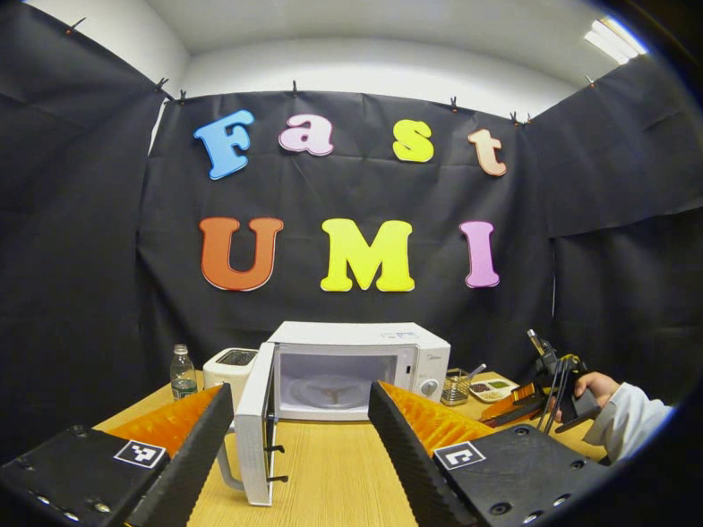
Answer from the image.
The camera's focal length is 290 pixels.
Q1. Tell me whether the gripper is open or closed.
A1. The gripper is open.

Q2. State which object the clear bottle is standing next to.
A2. The clear bottle is next to a white appliance that looks like a toaster.

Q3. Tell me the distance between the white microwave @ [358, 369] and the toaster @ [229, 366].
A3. about 29.5 cm

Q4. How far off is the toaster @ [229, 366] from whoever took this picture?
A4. about 55.3 cm

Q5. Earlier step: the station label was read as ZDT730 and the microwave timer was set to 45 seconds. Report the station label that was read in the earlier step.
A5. The station label was ZDT730.

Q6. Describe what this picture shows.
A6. A wide-angle view shows a white microwave with its door open on a wooden table, with colorful letters spelling "Fast UMI" on a black curtain behind it and a person's hand holding a dark device at the right.

